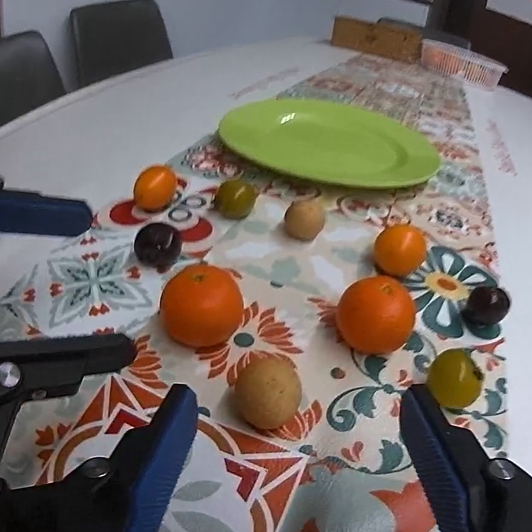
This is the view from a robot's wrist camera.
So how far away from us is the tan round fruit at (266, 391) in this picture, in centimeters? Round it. The tan round fruit at (266, 391) has a depth from the camera of 15 centimeters.
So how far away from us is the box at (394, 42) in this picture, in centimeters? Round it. The box at (394, 42) has a depth from the camera of 95 centimeters.
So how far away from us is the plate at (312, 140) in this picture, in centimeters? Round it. The plate at (312, 140) has a depth from the camera of 39 centimeters.
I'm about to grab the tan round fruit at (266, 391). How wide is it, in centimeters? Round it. The span of the tan round fruit at (266, 391) from edge to edge is 3 centimeters.
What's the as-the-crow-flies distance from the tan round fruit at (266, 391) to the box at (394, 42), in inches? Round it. From the tan round fruit at (266, 391) to the box at (394, 42) it is 44 inches.
